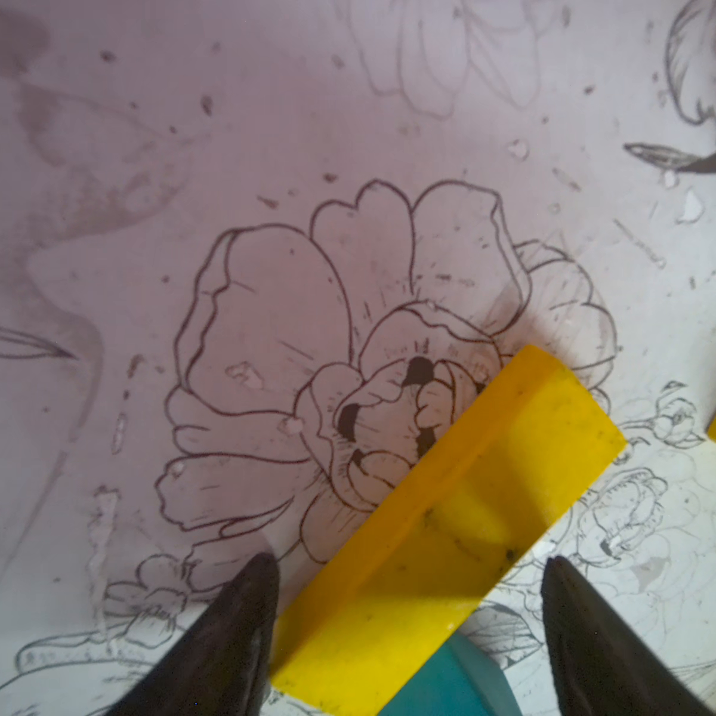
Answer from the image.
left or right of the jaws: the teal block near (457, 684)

Right

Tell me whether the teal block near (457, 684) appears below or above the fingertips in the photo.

Below

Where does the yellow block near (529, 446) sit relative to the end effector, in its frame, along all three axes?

Right: 2.5 centimetres, then up: 3.2 centimetres, then forward: 0.7 centimetres

